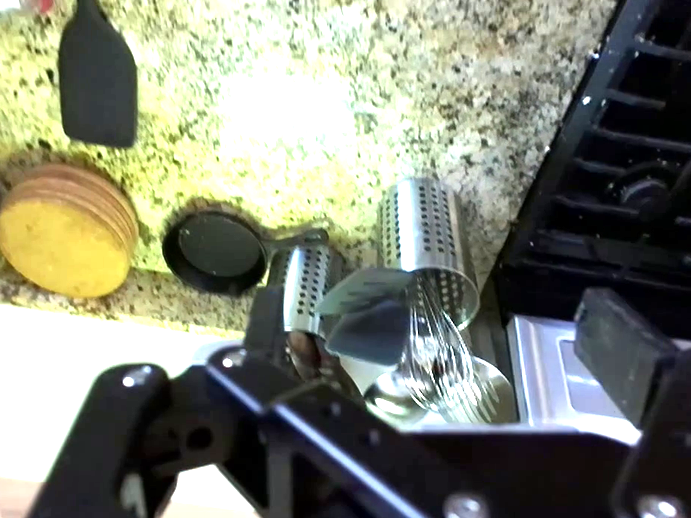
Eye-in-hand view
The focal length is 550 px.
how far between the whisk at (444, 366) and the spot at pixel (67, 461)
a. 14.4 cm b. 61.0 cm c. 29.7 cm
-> b
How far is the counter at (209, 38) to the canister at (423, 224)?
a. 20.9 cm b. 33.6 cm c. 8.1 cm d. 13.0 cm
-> b
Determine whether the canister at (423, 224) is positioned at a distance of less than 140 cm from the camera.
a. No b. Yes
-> b
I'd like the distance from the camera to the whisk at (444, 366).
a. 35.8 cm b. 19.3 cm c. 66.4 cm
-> c
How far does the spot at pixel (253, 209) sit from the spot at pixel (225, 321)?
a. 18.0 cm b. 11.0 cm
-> a
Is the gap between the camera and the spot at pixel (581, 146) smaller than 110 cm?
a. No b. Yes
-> b
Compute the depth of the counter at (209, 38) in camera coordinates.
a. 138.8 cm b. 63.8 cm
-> b
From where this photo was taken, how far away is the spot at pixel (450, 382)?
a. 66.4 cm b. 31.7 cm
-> a
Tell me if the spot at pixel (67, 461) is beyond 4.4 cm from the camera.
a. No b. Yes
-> b
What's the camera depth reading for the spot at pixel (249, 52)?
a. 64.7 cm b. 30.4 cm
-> a
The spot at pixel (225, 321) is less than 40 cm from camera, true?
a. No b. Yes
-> a
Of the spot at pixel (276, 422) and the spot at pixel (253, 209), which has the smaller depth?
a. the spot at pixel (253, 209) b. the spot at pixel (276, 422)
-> b
